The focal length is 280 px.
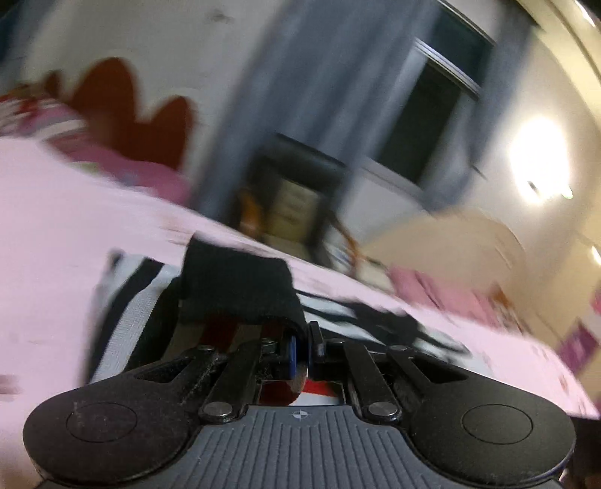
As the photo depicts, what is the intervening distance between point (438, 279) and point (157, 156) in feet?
6.63

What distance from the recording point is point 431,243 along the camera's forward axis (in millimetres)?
1807

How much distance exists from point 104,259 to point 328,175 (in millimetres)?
1266

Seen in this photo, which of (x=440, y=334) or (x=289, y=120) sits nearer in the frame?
(x=440, y=334)

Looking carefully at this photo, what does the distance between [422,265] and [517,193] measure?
3.455ft

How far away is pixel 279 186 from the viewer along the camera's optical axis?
50.77 inches

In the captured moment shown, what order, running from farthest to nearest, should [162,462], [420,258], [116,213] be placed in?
[420,258]
[116,213]
[162,462]

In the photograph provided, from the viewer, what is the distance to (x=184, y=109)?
1285 millimetres

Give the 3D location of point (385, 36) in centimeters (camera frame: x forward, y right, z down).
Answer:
(115.0, 47.7, -126.7)

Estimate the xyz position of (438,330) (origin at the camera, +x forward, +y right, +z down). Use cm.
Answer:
(42.0, 23.0, 11.5)

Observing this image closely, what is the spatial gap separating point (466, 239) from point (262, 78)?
5.684 feet

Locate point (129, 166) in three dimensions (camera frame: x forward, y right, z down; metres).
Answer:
(1.240, -0.921, -0.512)

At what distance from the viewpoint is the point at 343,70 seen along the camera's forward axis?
4.138 ft

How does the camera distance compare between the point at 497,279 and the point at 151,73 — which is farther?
the point at 497,279

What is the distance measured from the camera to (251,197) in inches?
44.88

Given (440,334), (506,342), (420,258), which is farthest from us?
(420,258)

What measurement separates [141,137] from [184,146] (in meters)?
0.28

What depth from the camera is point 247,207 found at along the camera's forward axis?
104.4cm

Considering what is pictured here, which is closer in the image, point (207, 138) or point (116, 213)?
point (116, 213)

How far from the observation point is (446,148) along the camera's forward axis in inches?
65.05

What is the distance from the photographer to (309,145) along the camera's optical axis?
1.41m

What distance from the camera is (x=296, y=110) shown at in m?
1.32

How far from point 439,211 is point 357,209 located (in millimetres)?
571
